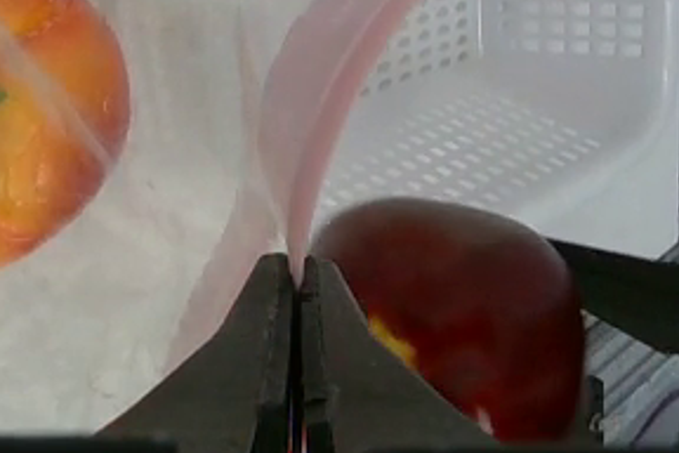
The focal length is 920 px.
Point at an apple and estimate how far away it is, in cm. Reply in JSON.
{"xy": [465, 291], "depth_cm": 18.1}
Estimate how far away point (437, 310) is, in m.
0.177
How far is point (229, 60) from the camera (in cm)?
40.1
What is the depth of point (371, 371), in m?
0.094
